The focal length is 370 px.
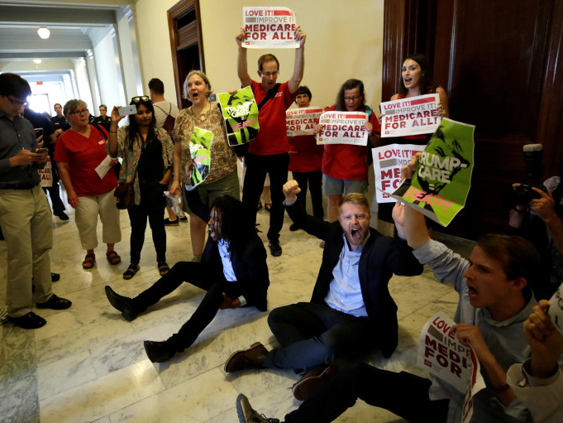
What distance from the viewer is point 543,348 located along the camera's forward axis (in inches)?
32.4

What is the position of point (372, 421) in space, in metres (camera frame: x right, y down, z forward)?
(0.37, 0.86, 1.53)

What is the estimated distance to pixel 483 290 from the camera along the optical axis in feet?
3.66

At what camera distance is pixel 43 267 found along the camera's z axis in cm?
251

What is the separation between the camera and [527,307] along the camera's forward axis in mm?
1117

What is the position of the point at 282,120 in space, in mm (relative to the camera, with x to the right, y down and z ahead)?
(6, -739, 3037)

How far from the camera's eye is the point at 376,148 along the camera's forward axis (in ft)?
8.45

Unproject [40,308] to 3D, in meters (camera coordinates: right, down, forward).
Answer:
(-1.67, 0.67, 2.58)

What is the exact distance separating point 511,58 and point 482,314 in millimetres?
2192

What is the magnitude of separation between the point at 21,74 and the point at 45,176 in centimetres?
1757

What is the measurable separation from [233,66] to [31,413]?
4678 mm

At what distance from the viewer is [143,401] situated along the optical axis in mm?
1697

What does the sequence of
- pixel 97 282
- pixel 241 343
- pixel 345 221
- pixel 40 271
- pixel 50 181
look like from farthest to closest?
pixel 50 181
pixel 97 282
pixel 40 271
pixel 241 343
pixel 345 221

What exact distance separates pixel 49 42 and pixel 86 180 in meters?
11.6

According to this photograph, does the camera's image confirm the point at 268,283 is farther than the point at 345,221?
Yes

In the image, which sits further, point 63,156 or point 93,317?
point 63,156

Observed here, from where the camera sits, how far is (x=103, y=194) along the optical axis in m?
3.13

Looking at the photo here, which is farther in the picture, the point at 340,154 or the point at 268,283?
the point at 340,154

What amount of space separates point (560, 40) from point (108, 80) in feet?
37.1

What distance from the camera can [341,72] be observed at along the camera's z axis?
11.9 ft

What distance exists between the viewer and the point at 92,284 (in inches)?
116

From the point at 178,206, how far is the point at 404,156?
73.4 inches

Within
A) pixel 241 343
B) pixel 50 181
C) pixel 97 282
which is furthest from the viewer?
pixel 50 181
